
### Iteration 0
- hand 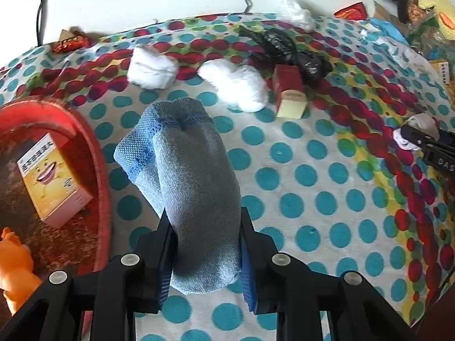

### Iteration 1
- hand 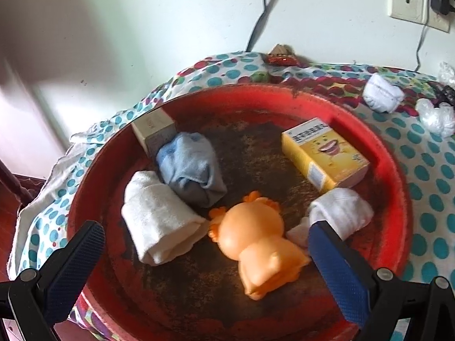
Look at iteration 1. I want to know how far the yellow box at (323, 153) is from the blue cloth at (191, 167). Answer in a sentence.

The distance from the yellow box at (323, 153) to the blue cloth at (191, 167) is 0.128 metres.

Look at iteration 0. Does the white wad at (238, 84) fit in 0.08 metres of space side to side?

yes

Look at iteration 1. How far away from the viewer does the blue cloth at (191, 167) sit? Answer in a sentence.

The distance from the camera to the blue cloth at (191, 167) is 0.205 metres.

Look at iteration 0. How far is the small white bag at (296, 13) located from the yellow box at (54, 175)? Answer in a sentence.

The distance separating the small white bag at (296, 13) and the yellow box at (54, 175) is roughly 0.424 metres.

